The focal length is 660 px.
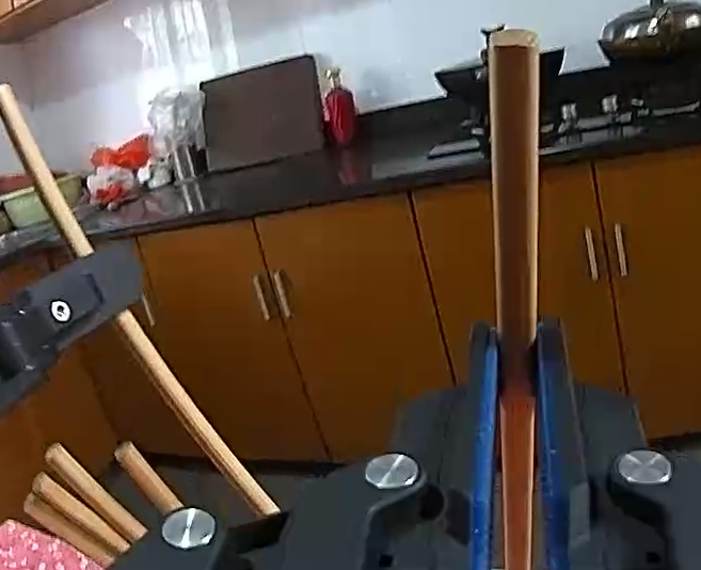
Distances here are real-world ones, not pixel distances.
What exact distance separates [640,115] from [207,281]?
1080 millimetres

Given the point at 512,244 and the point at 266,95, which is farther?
the point at 266,95

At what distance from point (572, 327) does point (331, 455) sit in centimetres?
72.6

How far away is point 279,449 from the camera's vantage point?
1749 millimetres

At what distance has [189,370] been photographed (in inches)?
68.97

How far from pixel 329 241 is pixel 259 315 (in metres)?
0.281

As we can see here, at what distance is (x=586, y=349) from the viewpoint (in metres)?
1.339

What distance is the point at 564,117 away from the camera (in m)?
1.335

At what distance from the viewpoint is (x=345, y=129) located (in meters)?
1.855

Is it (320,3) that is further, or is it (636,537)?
(320,3)

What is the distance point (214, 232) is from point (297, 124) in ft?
1.765

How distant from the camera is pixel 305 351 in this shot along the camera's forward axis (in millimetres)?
1583

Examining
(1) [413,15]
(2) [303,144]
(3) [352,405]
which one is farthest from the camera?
(2) [303,144]

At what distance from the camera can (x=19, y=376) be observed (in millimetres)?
146

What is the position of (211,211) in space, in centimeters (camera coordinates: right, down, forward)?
(-33.3, -16.3, 154.2)

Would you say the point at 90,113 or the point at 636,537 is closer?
the point at 636,537

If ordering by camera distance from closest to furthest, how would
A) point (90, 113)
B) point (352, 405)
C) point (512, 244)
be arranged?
point (512, 244) → point (352, 405) → point (90, 113)

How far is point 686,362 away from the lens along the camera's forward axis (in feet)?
4.183

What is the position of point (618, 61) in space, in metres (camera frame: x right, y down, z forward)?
(0.594, -0.500, 1.329)

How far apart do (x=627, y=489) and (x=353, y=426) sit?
1586mm

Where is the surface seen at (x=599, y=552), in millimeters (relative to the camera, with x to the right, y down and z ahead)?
(27, 33, 70)

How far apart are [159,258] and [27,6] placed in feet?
3.314

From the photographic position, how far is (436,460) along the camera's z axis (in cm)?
8.9
